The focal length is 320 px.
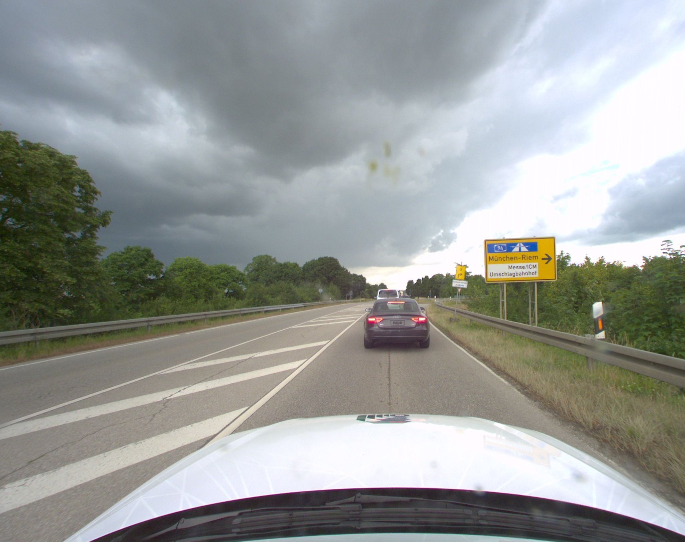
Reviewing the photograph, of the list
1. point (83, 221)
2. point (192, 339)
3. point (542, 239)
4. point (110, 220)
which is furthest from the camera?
point (110, 220)

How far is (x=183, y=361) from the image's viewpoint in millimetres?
8045

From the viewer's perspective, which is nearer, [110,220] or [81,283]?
[81,283]

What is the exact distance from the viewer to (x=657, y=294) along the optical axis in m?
5.63

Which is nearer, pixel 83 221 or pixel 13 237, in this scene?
pixel 13 237

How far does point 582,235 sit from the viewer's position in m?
9.68

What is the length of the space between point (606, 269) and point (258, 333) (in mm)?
22578

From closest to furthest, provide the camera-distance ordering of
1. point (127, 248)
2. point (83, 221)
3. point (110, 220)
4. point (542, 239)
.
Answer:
point (542, 239)
point (83, 221)
point (110, 220)
point (127, 248)

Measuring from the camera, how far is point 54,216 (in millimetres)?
16124

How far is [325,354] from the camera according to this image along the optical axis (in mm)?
8235

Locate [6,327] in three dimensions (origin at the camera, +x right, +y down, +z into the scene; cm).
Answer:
(-957, 166, 1042)

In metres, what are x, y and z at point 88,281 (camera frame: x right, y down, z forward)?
(-10.33, 0.51, 14.67)

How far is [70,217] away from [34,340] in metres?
9.49

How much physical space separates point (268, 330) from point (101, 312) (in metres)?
9.61

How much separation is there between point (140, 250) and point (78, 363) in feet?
147

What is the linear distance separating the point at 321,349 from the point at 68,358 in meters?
6.37

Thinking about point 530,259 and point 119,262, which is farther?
point 119,262

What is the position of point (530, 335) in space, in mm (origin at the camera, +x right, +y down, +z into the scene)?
(4189, 1394, 6640)

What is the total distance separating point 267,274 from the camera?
254ft

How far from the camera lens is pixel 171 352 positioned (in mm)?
9312

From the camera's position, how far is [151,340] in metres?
12.1

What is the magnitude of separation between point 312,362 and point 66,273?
13.0 m

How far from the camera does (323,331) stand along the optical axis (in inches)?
524
